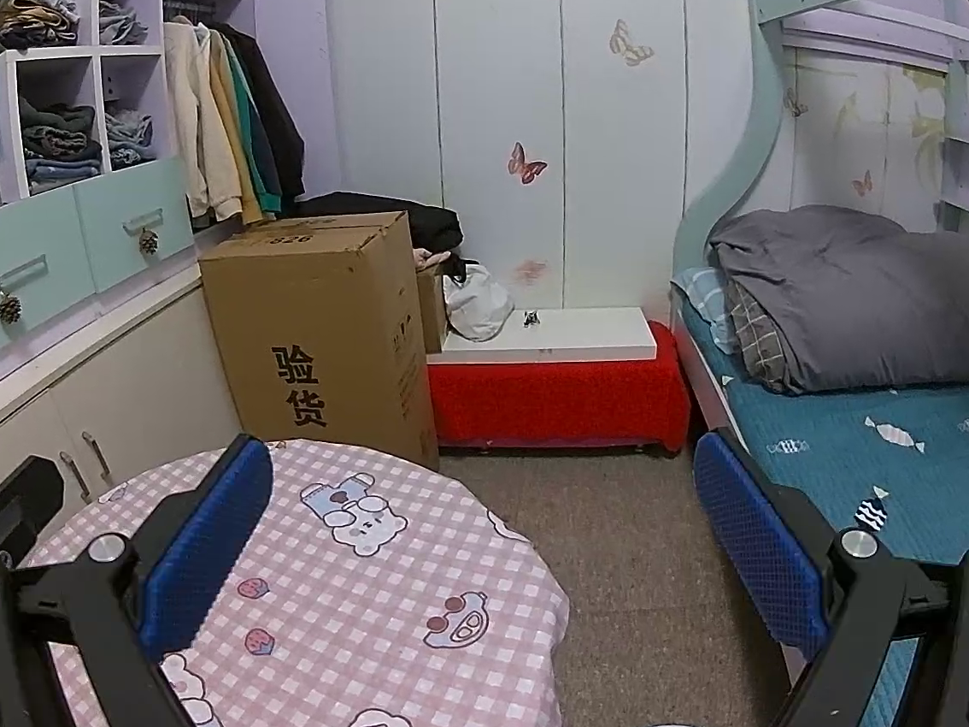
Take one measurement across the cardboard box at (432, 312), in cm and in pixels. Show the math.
Actual span ≈ 25.3 cm
Edge pixels: (428, 268), (437, 352)
Apparent span = √((437 - 428)² + (352 - 268)²) = 84 px
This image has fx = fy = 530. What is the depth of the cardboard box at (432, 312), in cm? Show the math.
Distance = focal length × actual span / apparent span = 530 × 25.3 / 84 = 159.6 cm
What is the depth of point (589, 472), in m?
1.56
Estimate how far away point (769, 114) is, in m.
1.48
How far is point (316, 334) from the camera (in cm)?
113.8
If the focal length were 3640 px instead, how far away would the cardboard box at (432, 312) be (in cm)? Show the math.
Distance = focal length × actual span / apparent span = 3640 × 25.3 / 84 = 1096.3 cm
